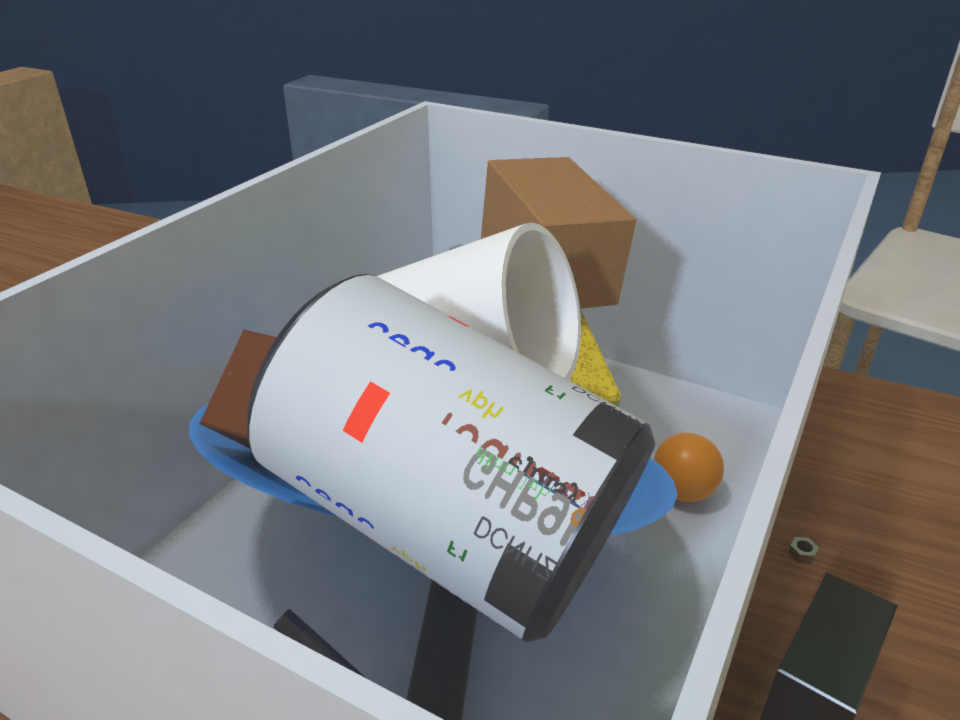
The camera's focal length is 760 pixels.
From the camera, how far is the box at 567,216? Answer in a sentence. The depth of the box at 567,216 is 14.7 inches.
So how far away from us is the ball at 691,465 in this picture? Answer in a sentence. The picture puts the ball at 691,465 at a depth of 16.7 inches.
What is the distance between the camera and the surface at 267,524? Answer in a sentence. The surface at 267,524 has a depth from the camera of 17.0 inches.
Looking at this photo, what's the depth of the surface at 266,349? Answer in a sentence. Judging by eye, the surface at 266,349 is 12.6 inches from the camera.
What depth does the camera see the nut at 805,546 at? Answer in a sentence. The nut at 805,546 is at a depth of 16.5 inches.
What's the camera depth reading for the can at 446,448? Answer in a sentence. The camera sees the can at 446,448 at a depth of 8.1 inches.
